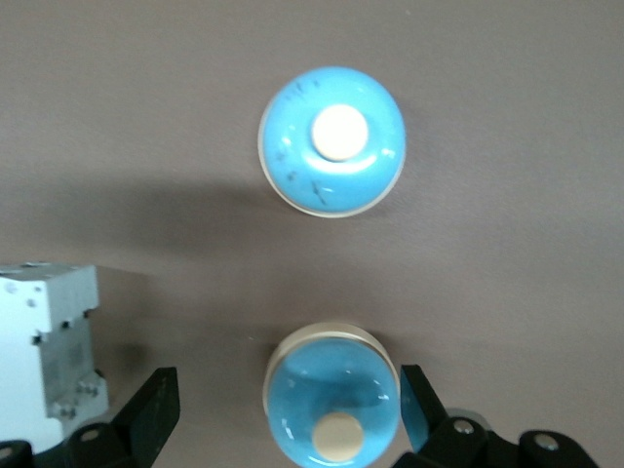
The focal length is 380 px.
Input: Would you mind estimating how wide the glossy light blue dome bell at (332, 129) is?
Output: The breadth of the glossy light blue dome bell at (332, 129) is about 5.8cm.
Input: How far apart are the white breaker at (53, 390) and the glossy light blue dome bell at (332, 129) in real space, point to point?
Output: The glossy light blue dome bell at (332, 129) lies at a distance from the white breaker at (53, 390) of about 15.5cm.
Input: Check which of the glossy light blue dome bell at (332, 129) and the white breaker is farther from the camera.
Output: Between the white breaker and the glossy light blue dome bell at (332, 129), the one that lies farther from the camera is the white breaker.
